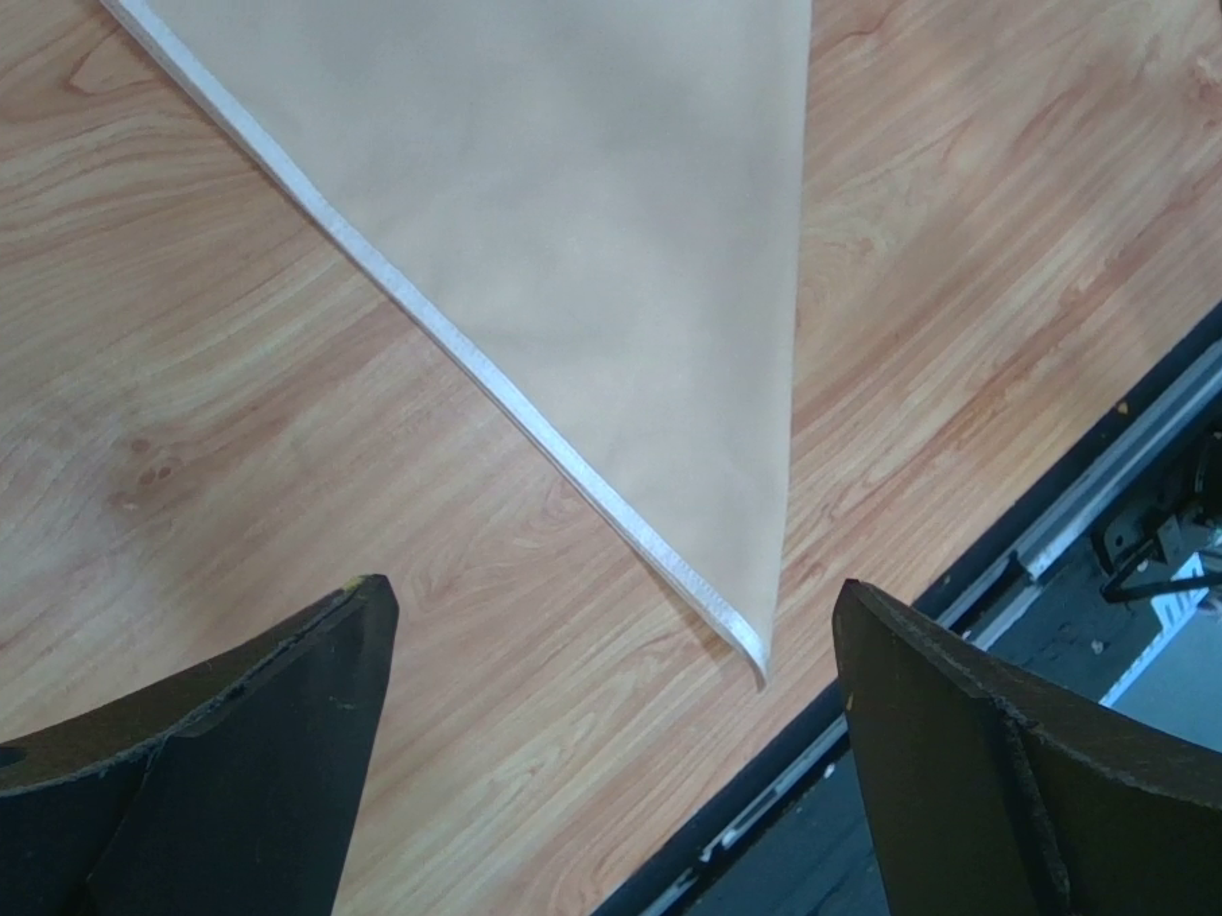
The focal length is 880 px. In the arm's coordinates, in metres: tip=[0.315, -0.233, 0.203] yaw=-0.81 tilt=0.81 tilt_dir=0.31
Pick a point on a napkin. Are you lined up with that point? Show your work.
Napkin: pixel (594, 222)
Going straight down, the gripper lands at: (399, 466)
Offset right in the image ≈ 0.076 m
Offset up in the image ≈ 0.092 m
Image right, in the arm's axes = (cos(yaw), sin(yaw)) = (cos(-0.81), sin(-0.81)) = (0.689, -0.724)
Image up, in the arm's axes = (-sin(yaw), cos(yaw)) = (0.724, 0.689)
Move = offset right · image right + offset up · image up = 0.076 · (0.689, -0.724) + 0.092 · (0.724, 0.689) = (0.119, 0.008) m
New position = tip + move = (0.315, -0.233) + (0.119, 0.008) = (0.434, -0.225) m
Length of the move = √(0.119² + 0.008²) = 0.119 m
Lined up (within 0.02 m)? 0.119 ≥ 0.02, so no
